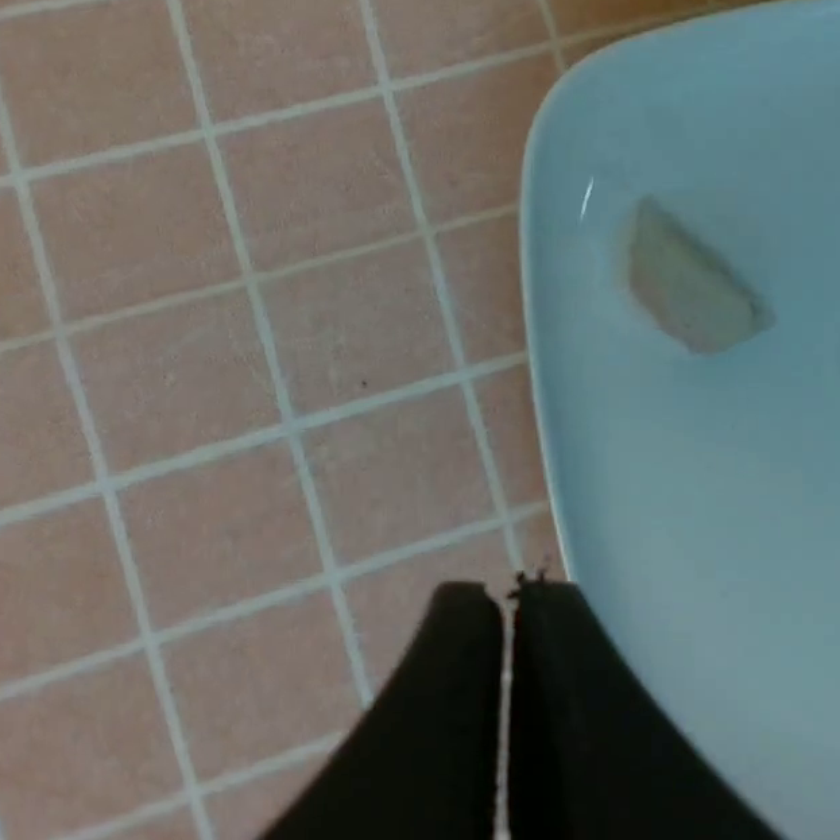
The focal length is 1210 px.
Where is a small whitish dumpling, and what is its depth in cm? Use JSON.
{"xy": [697, 298], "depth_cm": 33.0}
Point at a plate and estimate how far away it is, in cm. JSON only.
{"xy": [793, 518], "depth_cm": 33.7}
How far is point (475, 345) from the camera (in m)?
0.326
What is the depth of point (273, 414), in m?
0.314
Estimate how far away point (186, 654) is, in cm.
30.7
